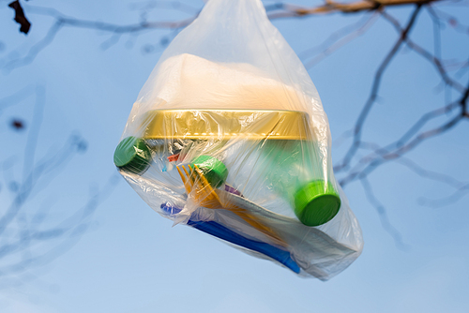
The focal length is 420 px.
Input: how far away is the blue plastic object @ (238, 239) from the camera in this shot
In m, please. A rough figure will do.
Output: about 0.39 m
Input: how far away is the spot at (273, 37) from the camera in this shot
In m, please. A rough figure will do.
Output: about 0.39 m
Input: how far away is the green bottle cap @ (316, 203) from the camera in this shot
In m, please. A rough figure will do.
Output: about 0.33 m
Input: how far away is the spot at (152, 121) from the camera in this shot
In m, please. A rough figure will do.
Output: about 0.36 m
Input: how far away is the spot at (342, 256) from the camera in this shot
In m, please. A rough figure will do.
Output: about 0.40 m
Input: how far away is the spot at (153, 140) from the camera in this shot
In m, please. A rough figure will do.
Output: about 0.36 m
